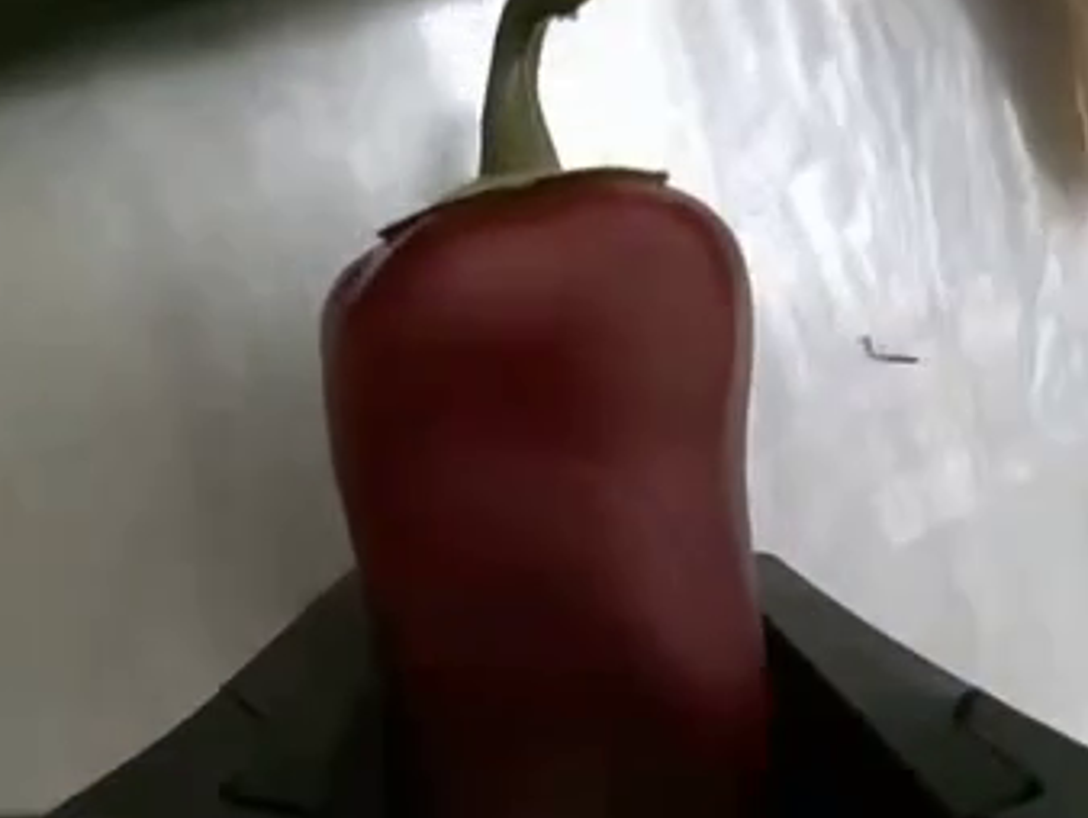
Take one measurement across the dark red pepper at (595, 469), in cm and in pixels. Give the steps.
Physical span ~ 3.0 cm
Edge pixels: (338, 480), (743, 463)
Apparent span = sqrt((743 - 338)**2 + (480 - 463)**2) = 405 px
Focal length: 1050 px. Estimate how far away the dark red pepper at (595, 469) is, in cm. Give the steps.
Depth = focal length * physical span / apparent span = 1050 * 3.0 / 405 = 7.8 cm
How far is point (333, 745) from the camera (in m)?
0.066
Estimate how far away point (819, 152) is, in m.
0.136
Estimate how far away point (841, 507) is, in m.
0.141
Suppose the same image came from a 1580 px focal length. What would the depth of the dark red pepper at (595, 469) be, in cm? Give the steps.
Depth = focal length * physical span / apparent span = 1580 * 3.0 / 405 = 11.7 cm
